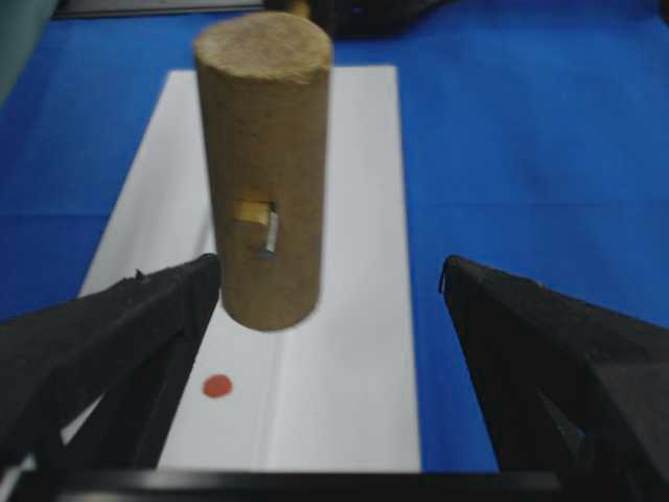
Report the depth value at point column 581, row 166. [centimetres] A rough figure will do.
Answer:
About 54 cm
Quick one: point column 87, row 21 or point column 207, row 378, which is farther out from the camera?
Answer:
Point column 87, row 21
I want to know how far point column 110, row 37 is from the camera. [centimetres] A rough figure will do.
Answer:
About 73 cm
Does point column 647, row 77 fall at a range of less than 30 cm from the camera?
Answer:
No
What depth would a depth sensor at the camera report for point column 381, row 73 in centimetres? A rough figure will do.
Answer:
About 65 cm
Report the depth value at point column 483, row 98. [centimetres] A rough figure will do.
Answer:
About 61 cm
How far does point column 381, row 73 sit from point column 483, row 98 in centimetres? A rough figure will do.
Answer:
About 10 cm
